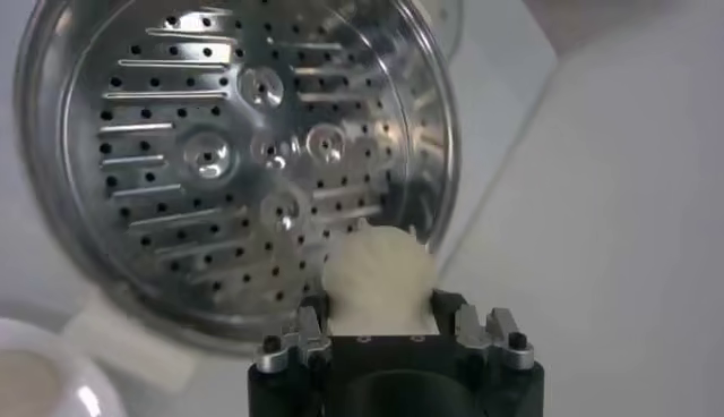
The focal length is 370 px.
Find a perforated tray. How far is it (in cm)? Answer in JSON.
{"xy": [243, 159], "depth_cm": 31.9}
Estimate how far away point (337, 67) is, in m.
0.349
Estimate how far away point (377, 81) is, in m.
0.360
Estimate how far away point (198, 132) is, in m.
0.301
